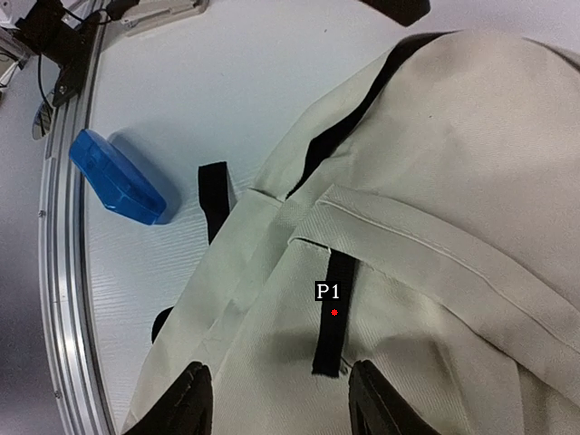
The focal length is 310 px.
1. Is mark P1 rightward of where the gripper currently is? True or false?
True
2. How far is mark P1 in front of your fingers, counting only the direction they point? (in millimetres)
About 41 mm, forward only.
